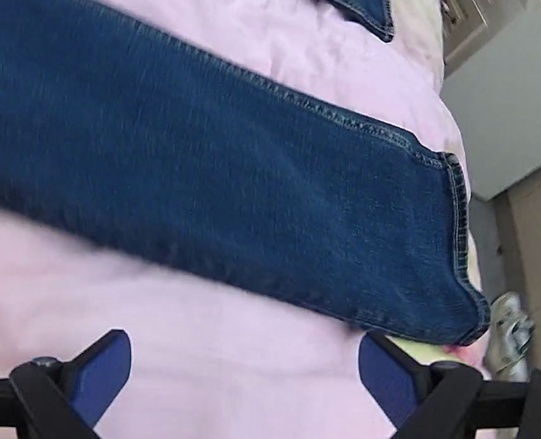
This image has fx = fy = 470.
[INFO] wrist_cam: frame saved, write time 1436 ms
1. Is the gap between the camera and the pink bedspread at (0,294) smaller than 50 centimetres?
Yep.
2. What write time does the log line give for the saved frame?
The log line gives a write time of 1436 ms.
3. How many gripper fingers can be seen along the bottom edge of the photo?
Two fingers
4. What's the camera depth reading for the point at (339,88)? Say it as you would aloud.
Forty centimetres.
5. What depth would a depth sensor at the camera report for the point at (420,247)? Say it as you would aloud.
Thirty-four centimetres.
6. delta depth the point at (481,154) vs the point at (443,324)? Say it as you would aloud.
One hundred fifteen centimetres.
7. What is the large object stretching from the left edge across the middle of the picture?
It is a leg of a dark blue garment with a stitched hem.
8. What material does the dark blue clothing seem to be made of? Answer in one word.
Denim
